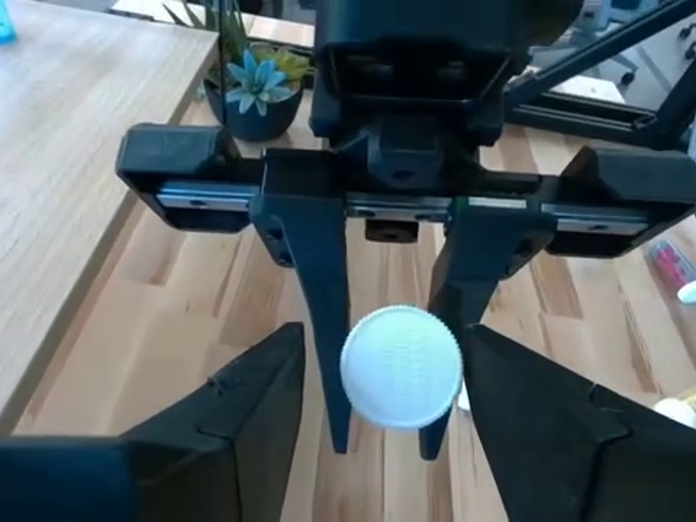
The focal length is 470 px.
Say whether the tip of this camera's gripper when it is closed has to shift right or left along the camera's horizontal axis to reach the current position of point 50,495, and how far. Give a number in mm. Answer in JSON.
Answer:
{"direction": "left", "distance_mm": 33}

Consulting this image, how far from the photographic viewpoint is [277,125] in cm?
48.2

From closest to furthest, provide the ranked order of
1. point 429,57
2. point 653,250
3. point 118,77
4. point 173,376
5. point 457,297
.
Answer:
1. point 429,57
2. point 457,297
3. point 118,77
4. point 173,376
5. point 653,250

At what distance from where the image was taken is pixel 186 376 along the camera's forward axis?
32.3 cm

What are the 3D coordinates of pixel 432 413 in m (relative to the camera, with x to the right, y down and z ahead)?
(0.018, 0.033, 0.101)

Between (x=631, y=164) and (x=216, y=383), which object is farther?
(x=631, y=164)

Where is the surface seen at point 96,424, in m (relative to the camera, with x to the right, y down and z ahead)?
(-0.158, 0.103, 0.293)

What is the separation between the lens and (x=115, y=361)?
1.058 ft

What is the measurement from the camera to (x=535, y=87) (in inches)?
22.82

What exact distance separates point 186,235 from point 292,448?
34.7cm

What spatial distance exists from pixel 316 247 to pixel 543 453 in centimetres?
9.9

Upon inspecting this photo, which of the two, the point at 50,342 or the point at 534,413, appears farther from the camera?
the point at 50,342

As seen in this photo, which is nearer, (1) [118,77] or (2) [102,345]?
(1) [118,77]

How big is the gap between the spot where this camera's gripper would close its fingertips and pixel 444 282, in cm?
5.9

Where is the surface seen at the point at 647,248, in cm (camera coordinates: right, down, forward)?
(31.3, -1.3, 48.6)

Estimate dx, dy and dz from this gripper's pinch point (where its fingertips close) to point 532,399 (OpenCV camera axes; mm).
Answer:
(19, 2, -34)

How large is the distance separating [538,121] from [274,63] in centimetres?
35.8

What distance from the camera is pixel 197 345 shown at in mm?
340

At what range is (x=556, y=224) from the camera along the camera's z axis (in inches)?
6.37

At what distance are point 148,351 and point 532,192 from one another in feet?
0.915

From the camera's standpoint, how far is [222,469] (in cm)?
5.2

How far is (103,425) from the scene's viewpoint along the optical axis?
293 millimetres

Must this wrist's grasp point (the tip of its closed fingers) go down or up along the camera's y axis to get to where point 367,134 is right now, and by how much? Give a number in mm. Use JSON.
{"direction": "up", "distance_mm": 62}

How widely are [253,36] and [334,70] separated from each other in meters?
0.591

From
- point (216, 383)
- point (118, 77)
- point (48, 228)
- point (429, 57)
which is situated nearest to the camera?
point (216, 383)

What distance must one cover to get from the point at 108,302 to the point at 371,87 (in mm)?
288

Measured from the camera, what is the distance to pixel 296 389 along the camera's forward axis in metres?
0.092
